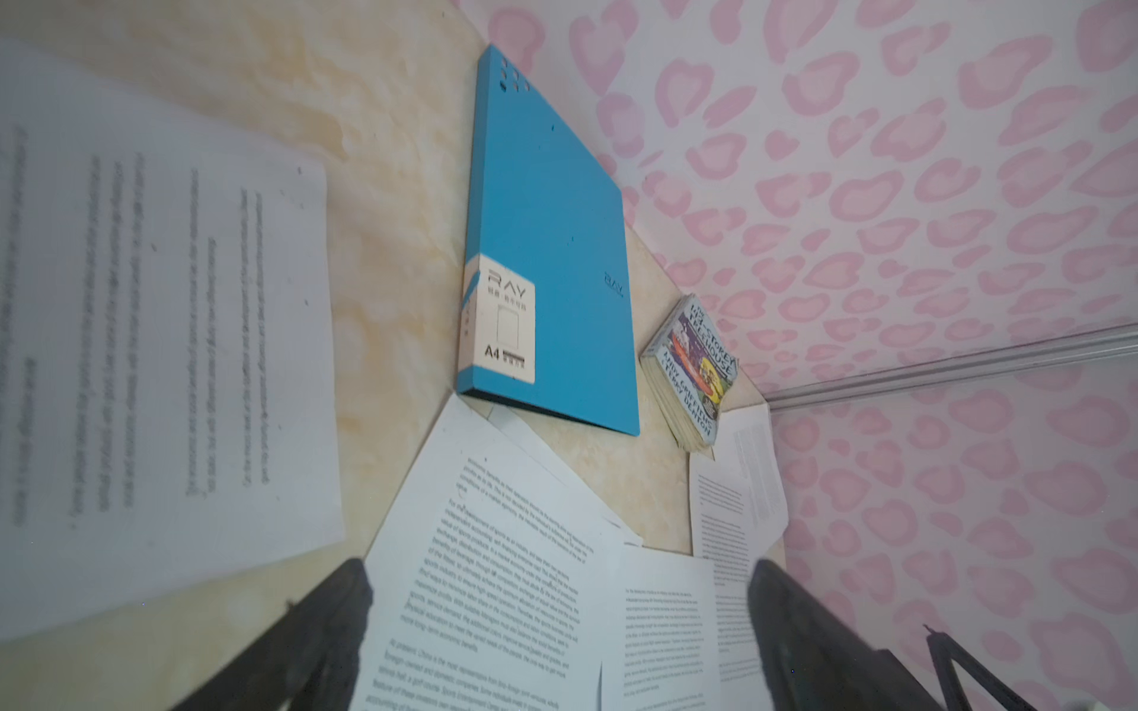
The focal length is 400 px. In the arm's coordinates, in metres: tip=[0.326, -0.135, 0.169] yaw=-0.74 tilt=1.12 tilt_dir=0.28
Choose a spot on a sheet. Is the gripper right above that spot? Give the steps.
Sheet: pixel (172, 467)
Spot straight below the gripper: (309, 564)
Error right in the image ≈ -0.059 m
Error up in the image ≈ 0.036 m
Image right, in the arm's axes = (cos(yaw), sin(yaw)) = (cos(-0.74), sin(-0.74)) = (0.738, -0.674)
Image up, in the arm's axes = (-sin(yaw), cos(yaw)) = (0.674, 0.738)
Move = error right * image right + error up * image up = -0.059 * (0.738, -0.674) + 0.036 * (0.674, 0.738) = (-0.019, 0.066) m
Goal = tip + move = (0.326, -0.135) + (-0.019, 0.066) = (0.307, -0.069) m
Length of the move = sqrt((-0.019)^2 + 0.066^2) = 0.069 m
Lined up (within 0.02 m)? 0.069 >= 0.02, so no
